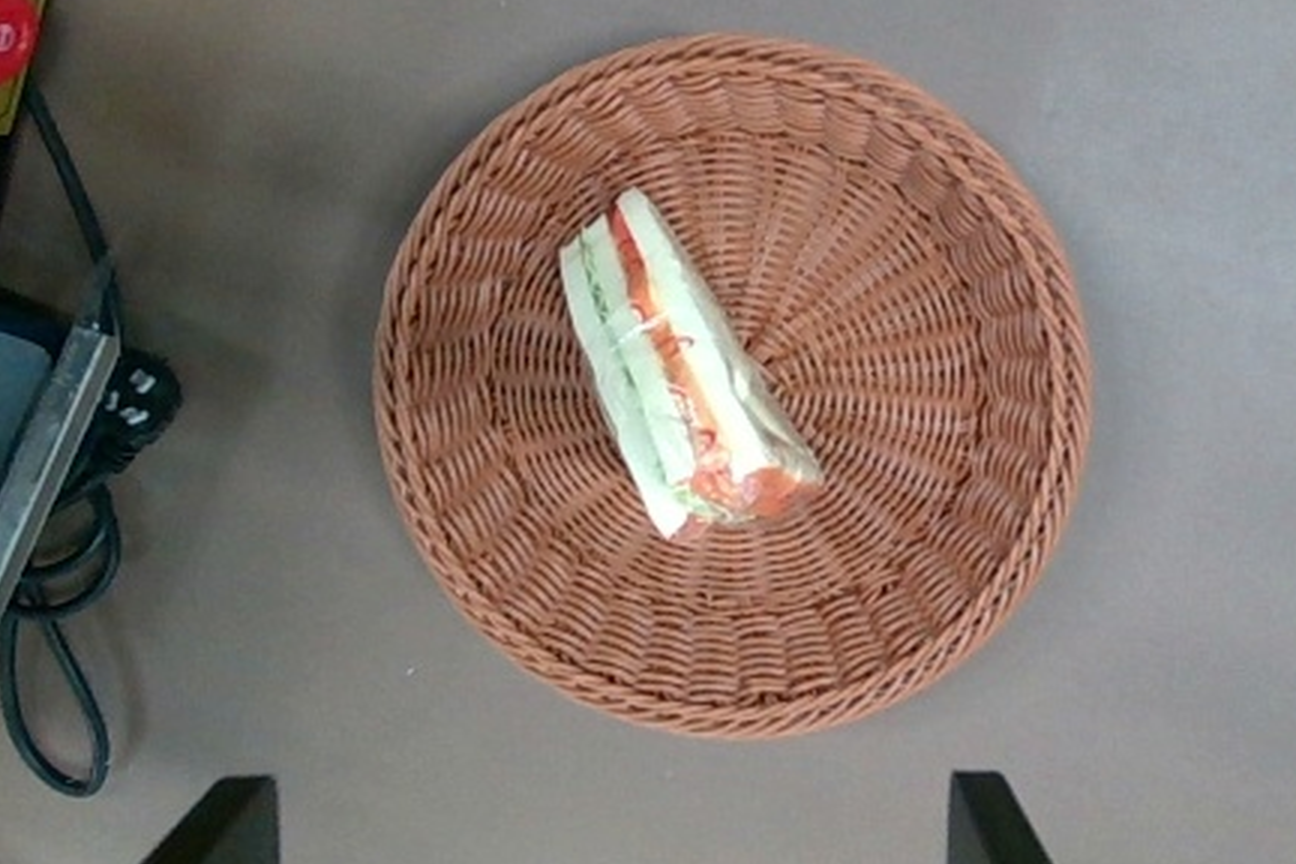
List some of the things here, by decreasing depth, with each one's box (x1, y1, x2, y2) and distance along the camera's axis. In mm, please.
- brown wicker basket: [375, 36, 1089, 738], 504 mm
- wrapped sandwich: [561, 189, 822, 537], 440 mm

